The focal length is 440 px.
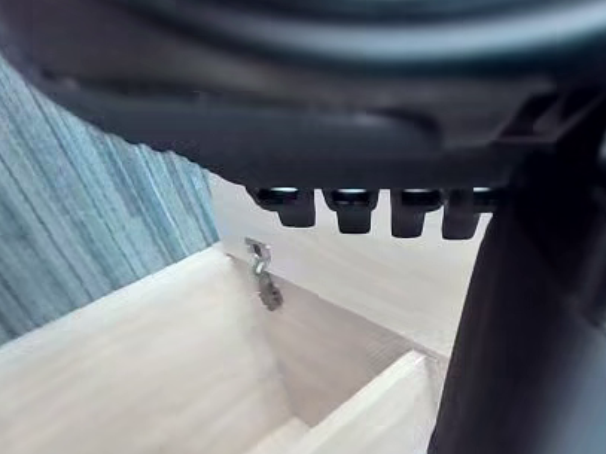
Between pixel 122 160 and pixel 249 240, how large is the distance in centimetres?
19.7

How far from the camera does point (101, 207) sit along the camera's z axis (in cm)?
65.9

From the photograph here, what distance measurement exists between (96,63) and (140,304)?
628mm

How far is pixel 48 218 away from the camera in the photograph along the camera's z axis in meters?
0.629

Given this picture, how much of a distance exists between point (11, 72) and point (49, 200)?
0.146 metres

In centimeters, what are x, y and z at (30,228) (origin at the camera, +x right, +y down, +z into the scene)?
(-32.9, 0.7, 62.1)

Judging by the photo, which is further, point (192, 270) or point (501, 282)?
point (192, 270)

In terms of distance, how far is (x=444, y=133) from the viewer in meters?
0.054

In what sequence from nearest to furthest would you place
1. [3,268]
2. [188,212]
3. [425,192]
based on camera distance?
1. [425,192]
2. [3,268]
3. [188,212]

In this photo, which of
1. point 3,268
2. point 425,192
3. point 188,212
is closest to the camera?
point 425,192

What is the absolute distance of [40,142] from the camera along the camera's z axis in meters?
0.610

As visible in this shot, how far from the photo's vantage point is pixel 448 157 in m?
0.061

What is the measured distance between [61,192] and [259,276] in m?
0.261

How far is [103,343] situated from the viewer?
615 mm

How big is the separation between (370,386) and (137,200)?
449 millimetres

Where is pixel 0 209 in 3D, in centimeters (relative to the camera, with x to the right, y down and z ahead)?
(-34.9, -1.6, 60.1)

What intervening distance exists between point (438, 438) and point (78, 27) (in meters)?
0.075

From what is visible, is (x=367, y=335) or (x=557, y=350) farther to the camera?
(x=367, y=335)

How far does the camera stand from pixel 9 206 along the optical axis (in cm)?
60.5

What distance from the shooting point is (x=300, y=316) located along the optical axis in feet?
1.910

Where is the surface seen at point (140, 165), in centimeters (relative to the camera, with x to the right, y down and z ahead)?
(-21.7, -7.9, 67.7)

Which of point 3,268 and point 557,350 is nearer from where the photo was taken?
point 557,350

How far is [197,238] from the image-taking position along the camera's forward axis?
2.412 ft
